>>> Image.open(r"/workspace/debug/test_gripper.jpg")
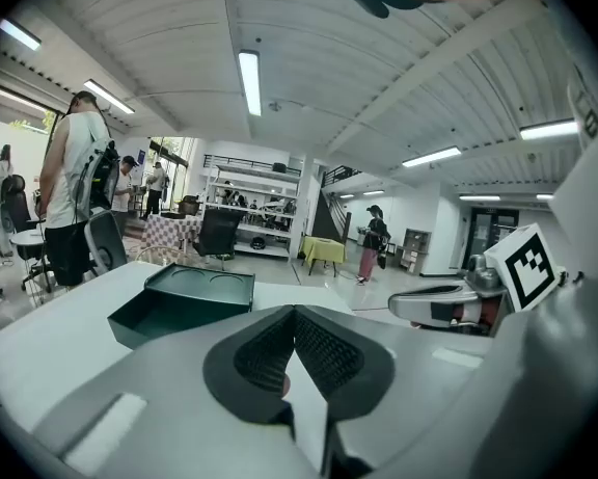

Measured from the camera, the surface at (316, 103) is 6.4 feet away.
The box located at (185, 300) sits 0.9 feet from the camera.
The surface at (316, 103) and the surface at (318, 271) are 9.9 feet apart.
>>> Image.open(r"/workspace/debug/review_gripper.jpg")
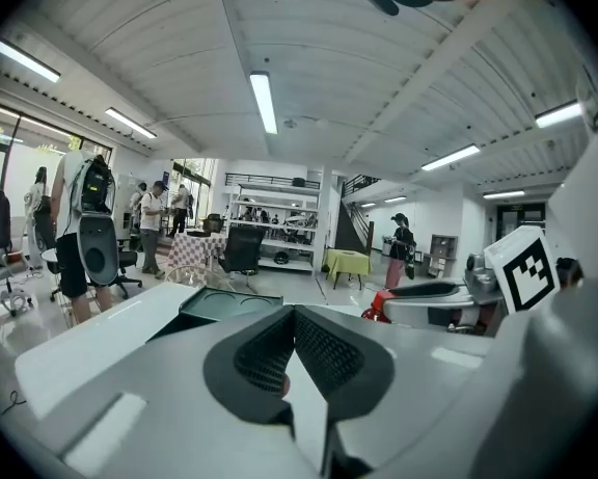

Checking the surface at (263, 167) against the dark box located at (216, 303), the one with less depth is the dark box located at (216, 303).
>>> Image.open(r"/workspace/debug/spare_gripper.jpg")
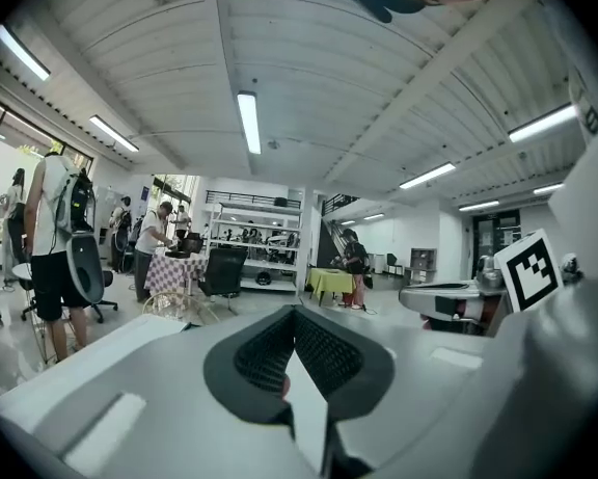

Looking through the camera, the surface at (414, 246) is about 13.8 feet away.
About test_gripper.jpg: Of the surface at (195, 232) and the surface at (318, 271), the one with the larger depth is the surface at (318, 271).
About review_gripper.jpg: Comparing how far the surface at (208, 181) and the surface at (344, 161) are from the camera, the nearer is the surface at (344, 161).
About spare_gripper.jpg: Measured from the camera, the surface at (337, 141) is 7.6 feet away.
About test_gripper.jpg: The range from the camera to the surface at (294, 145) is 11.0 feet.
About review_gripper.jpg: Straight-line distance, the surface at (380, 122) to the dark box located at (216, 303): 9.2 feet.
